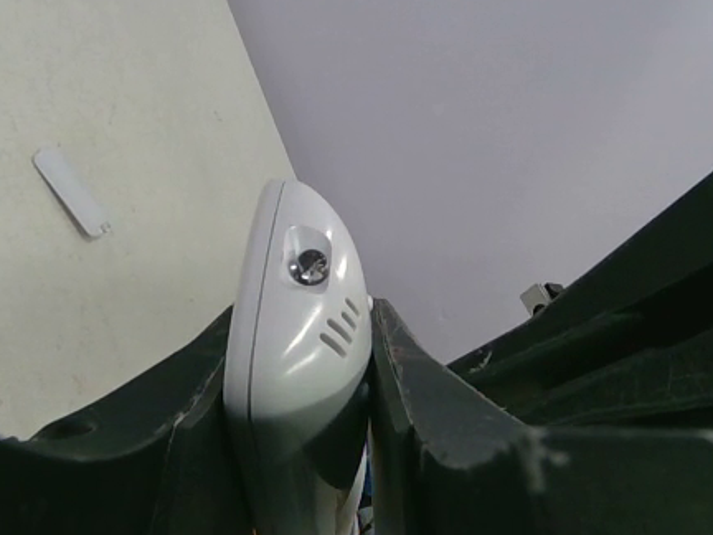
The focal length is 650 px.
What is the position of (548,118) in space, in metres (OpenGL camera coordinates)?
(0.237, 0.185, -0.799)

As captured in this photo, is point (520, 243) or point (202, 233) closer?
point (202, 233)

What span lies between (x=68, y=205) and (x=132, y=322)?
83 millimetres

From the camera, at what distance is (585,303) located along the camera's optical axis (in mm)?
175

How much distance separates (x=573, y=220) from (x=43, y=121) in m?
0.620

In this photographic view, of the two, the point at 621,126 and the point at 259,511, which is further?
the point at 621,126

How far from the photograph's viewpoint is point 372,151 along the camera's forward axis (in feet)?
2.804

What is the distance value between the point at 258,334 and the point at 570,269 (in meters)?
0.771

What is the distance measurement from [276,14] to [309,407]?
864 millimetres

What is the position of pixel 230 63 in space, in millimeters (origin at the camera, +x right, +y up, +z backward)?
(-152, 245, -765)

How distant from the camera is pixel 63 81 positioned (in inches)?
16.90

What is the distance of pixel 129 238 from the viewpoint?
43.9 centimetres

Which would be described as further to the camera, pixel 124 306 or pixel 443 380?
pixel 124 306

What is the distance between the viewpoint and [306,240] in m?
0.100

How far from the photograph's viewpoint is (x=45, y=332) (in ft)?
1.102

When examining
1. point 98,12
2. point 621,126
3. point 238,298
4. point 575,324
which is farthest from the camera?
point 621,126

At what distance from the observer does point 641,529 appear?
0.031m

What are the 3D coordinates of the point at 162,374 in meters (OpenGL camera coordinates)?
(-0.029, -0.016, -0.096)

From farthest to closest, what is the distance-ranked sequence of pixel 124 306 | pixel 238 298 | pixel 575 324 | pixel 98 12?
pixel 98 12
pixel 124 306
pixel 575 324
pixel 238 298

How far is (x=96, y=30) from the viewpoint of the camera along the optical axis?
495 millimetres

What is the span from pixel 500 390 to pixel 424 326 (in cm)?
69.5

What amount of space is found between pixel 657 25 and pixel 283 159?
47.9 centimetres

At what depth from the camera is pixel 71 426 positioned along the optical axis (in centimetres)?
7.5
